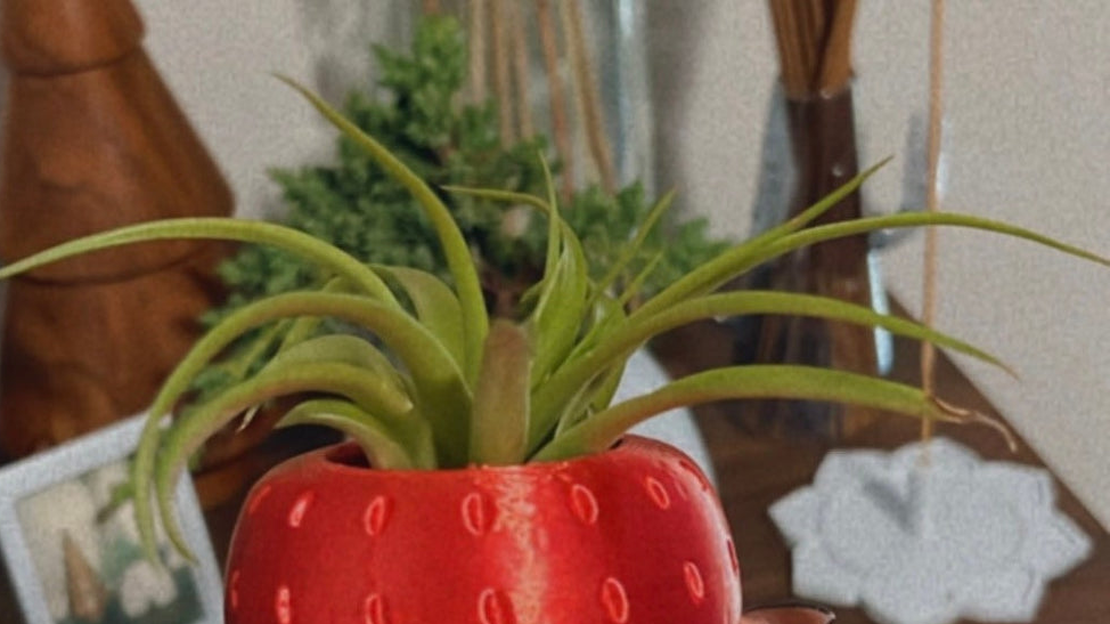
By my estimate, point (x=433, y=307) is 39.0 centimetres from the camera.
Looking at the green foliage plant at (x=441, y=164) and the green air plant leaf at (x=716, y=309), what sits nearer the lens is the green air plant leaf.
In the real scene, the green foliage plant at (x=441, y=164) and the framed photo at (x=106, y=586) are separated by 13.6 centimetres, point to point.
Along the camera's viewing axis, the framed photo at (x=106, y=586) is 58.2 centimetres out.
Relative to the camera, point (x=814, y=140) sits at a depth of 65.3 centimetres.
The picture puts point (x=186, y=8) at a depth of 69.3 centimetres.
